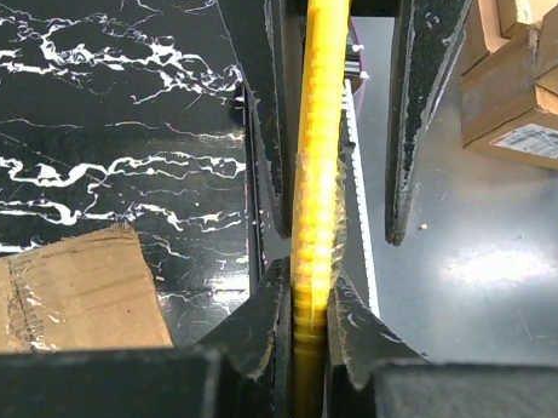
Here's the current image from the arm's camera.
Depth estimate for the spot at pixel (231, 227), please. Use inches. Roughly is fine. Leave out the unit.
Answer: 21
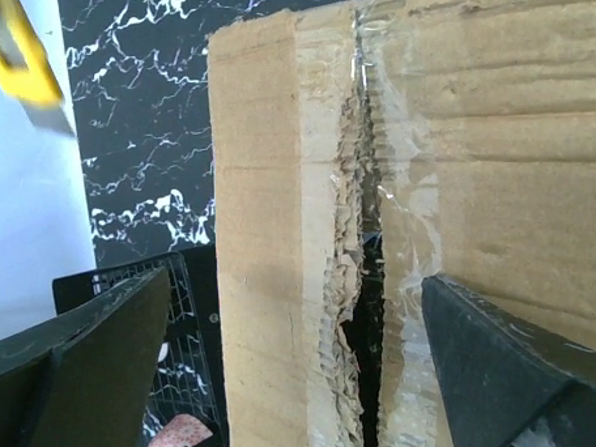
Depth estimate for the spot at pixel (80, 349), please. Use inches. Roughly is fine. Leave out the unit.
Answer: 4
